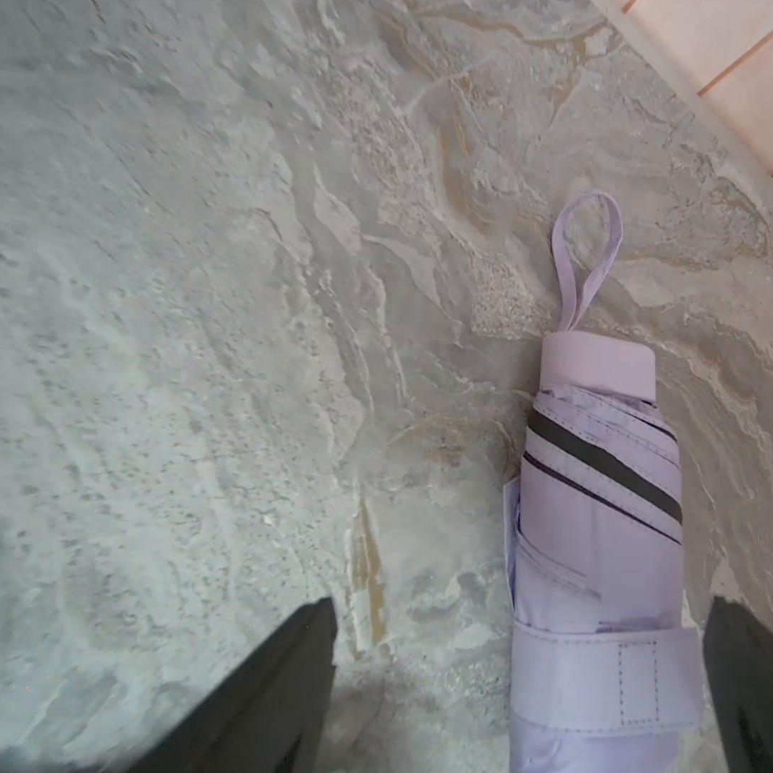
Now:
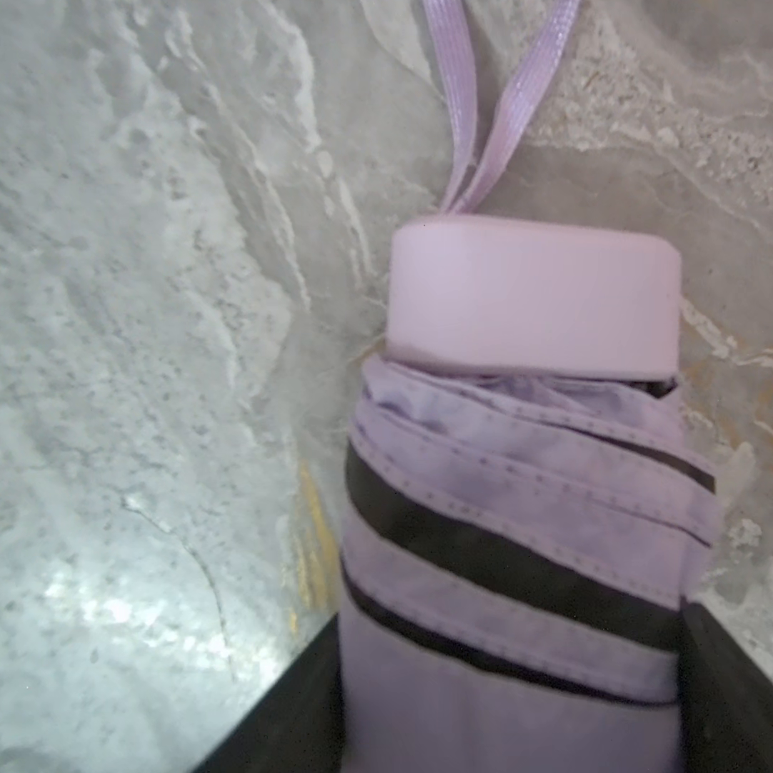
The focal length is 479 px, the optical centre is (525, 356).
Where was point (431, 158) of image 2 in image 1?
[438, 340]
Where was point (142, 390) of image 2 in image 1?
[282, 454]
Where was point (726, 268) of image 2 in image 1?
hidden
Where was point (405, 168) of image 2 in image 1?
[425, 345]
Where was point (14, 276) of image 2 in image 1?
[224, 391]
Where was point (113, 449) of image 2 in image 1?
[261, 487]
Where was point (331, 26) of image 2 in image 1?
[395, 280]
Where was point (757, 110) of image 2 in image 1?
[590, 324]
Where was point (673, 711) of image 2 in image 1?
moved
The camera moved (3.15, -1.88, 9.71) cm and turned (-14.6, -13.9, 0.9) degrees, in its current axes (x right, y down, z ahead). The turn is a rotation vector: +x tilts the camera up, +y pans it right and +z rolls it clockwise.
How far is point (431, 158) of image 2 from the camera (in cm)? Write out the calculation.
Match in image 1: (438, 340)
Lens distortion: small, but non-square pixels can throw off triangulation
Depth by eye ≈ 9.9 cm
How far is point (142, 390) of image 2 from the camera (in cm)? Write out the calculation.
Match in image 1: (282, 454)
Lens distortion: small
Corrected for the turn = (282, 454) rotated by (14.6, 13.9, -0.9) degrees = (418, 330)
Disparity in x = 418 - 142 = 276 px
Pixels from centre = 418 - 525 = -107 px
Depth = (focal length · move right - pixels from centre · move ahead) / disparity = (479 · 3.15 - (-107) · 9.71) / 276 = (1508.85 - (-1038.97)) / 276 = 2547.82 / 276 = 9.2 cm
